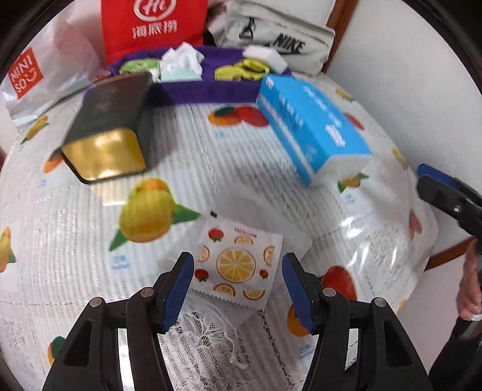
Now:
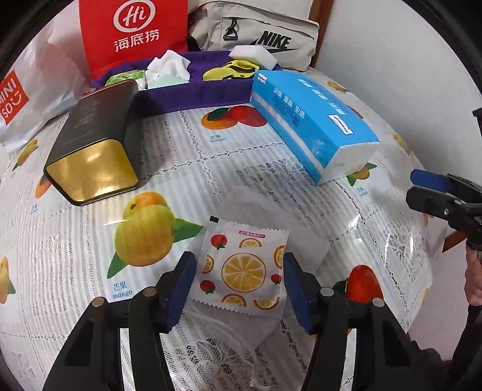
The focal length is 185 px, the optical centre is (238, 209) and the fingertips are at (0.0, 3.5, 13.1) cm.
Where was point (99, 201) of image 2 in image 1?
[107, 182]
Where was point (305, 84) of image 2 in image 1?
[308, 93]
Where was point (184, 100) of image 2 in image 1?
[194, 95]
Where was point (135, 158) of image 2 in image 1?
[145, 146]
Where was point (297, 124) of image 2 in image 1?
[296, 130]
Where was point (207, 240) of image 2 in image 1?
[205, 232]
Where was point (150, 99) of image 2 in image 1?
[163, 91]
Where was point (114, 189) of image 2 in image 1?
[123, 172]
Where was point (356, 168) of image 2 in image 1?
[348, 177]
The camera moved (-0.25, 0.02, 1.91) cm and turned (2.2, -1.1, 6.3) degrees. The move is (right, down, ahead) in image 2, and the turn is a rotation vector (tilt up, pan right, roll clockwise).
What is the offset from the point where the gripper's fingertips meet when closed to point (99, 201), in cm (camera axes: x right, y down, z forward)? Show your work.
Same point in image 1: (107, 182)
Lens distortion: too large to triangulate
Estimated depth ≈ 13.7 cm
Right of the camera ≈ -12.9 cm
Down from the camera ≈ -0.7 cm
From the fingertips = (right, down, depth) - fingertips = (-12.9, -0.7, 13.7) - (0.0, 3.5, 13.1) = (-12.9, -4.2, 0.6) cm
If I closed now, would that point be between the fingertips? no
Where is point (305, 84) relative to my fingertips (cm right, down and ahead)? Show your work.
Same point in image 1: (308, 93)
Lens distortion: too large to triangulate
Estimated depth ≈ 17.3 cm
Right of the camera ≈ 8.0 cm
Down from the camera ≈ -14.9 cm
From the fingertips = (right, down, depth) - fingertips = (8.0, -14.9, 17.3) - (0.0, 3.5, 13.1) = (8.0, -18.4, 4.2) cm
If I closed now, would that point be between the fingertips? no
